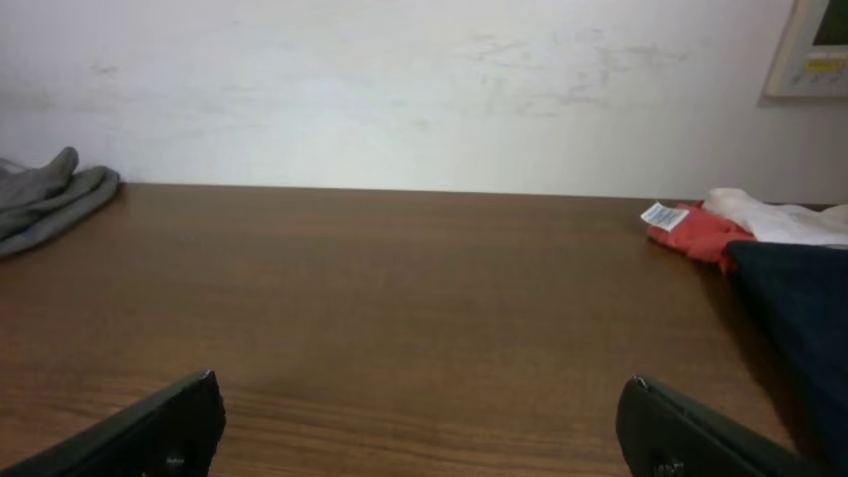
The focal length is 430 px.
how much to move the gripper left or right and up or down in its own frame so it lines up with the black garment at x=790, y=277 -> 0.319 m right, 0.114 m down
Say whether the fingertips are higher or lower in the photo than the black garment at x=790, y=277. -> lower
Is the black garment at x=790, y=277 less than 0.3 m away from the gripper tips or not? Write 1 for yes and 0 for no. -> 0
